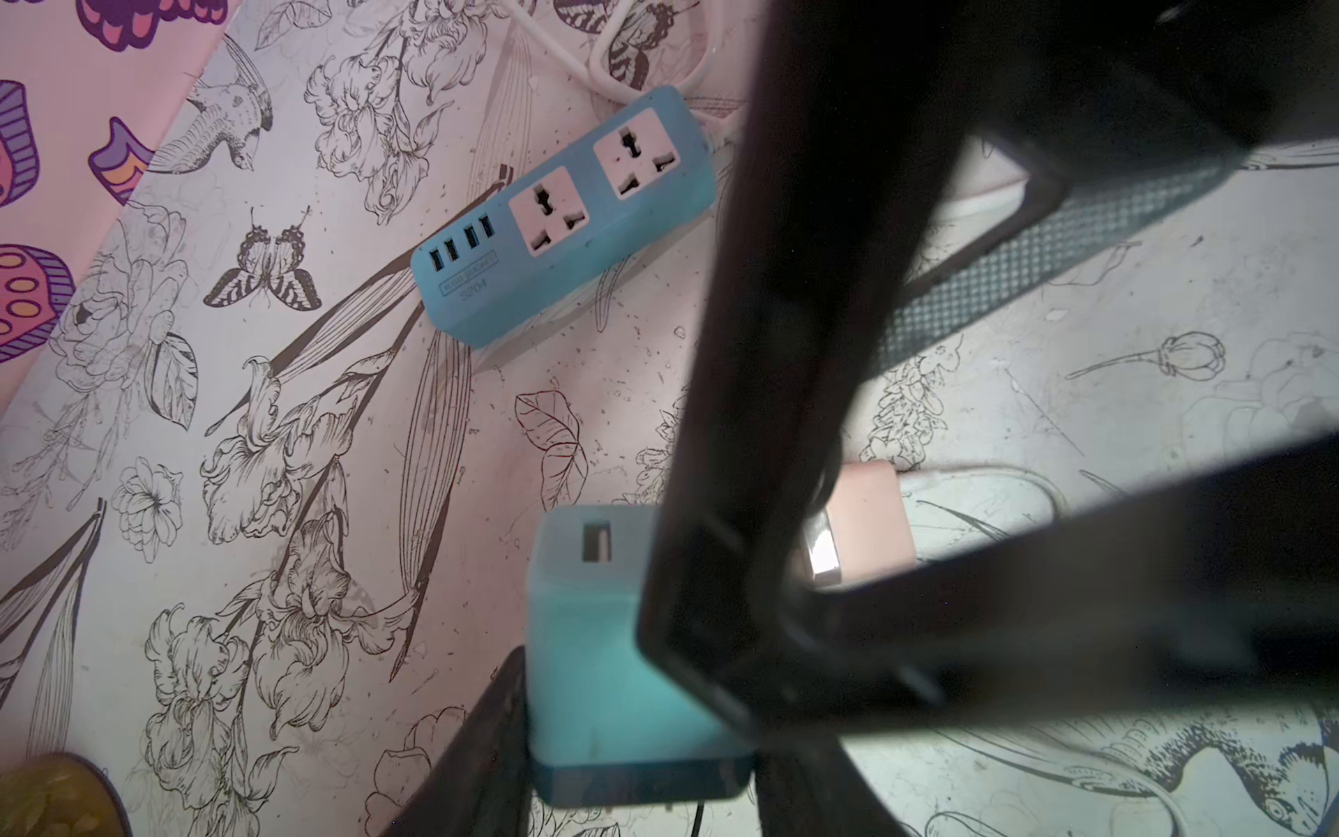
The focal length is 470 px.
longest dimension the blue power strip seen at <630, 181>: 15.7 centimetres
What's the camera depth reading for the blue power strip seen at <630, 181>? 22.4 centimetres
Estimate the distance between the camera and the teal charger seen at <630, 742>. 7.6 centimetres
